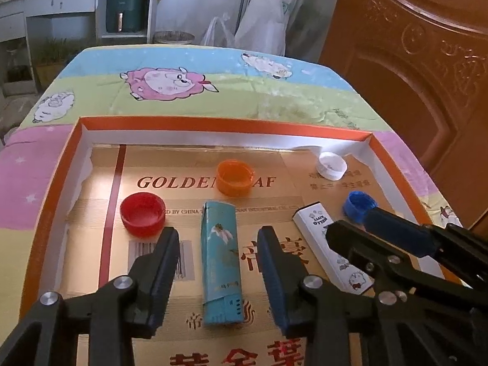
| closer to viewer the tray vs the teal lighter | the teal lighter |
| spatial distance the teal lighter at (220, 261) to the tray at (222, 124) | 12cm |
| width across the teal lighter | 2cm |
